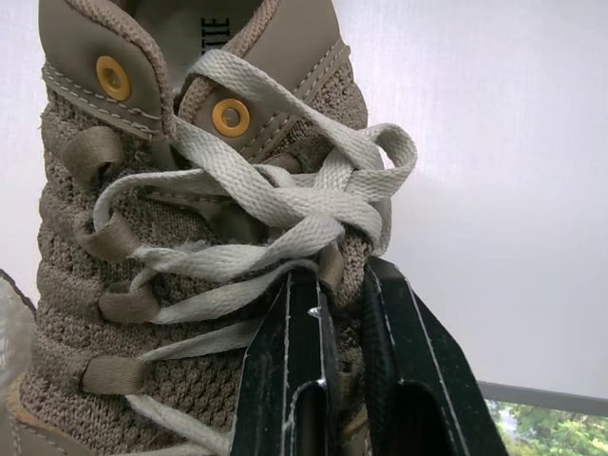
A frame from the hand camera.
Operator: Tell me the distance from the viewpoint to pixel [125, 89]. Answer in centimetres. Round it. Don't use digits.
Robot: seven centimetres
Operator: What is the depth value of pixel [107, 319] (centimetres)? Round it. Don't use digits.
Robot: nine centimetres
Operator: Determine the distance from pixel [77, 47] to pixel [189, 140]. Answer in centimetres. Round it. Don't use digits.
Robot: three centimetres
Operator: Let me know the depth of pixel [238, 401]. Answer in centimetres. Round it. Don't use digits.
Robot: six centimetres
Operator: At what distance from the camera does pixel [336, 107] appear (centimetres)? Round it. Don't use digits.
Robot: ten centimetres
